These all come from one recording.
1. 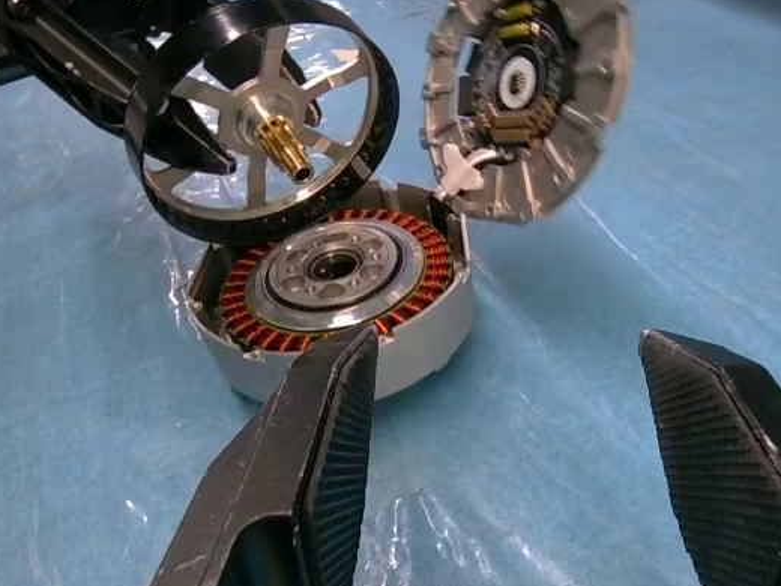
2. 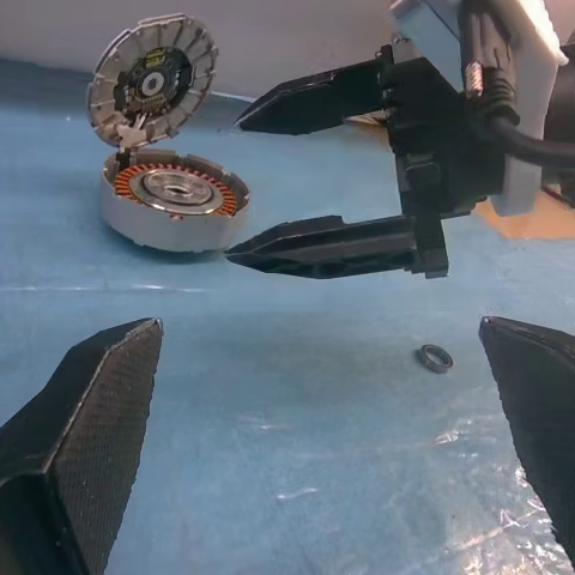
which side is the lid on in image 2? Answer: left
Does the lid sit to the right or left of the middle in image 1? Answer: right
